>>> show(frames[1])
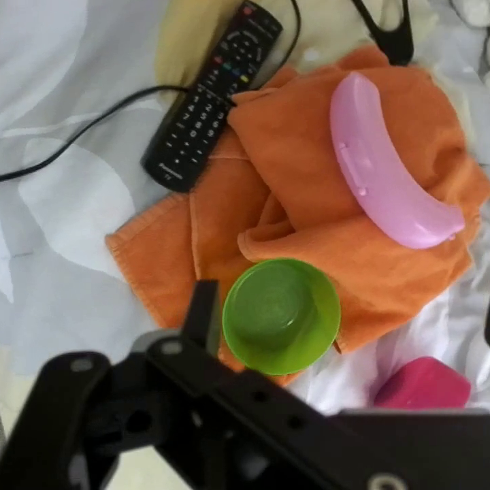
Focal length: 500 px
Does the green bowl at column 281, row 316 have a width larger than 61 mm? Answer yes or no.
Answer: yes
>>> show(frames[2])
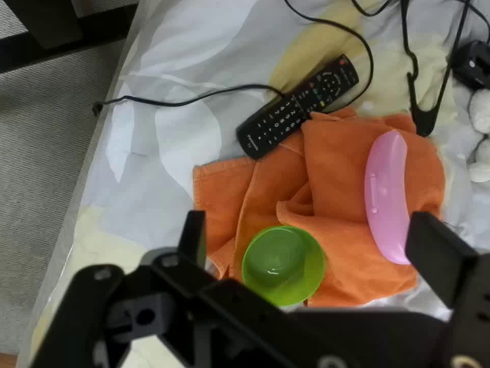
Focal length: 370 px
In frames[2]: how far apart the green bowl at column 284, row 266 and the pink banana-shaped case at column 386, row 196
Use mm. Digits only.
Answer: 190
